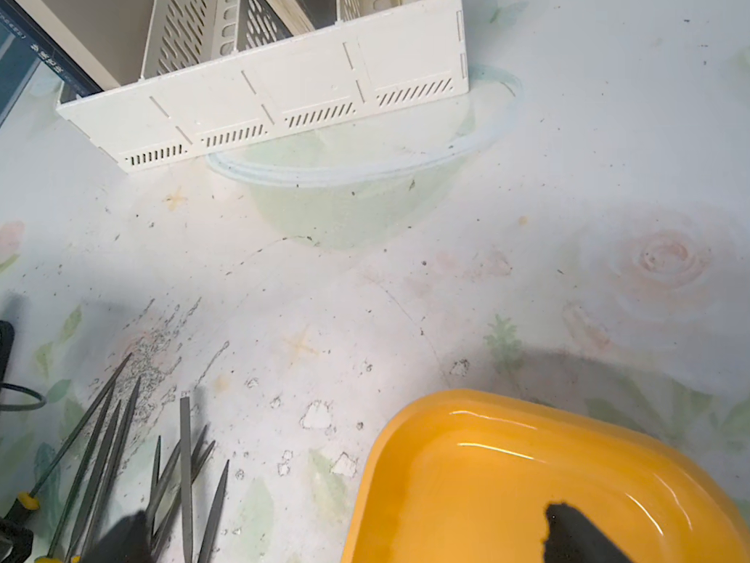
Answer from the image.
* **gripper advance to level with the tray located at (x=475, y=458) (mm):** 149
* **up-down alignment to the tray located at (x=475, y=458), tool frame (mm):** 146 down
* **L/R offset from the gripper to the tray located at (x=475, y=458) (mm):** 83 to the right
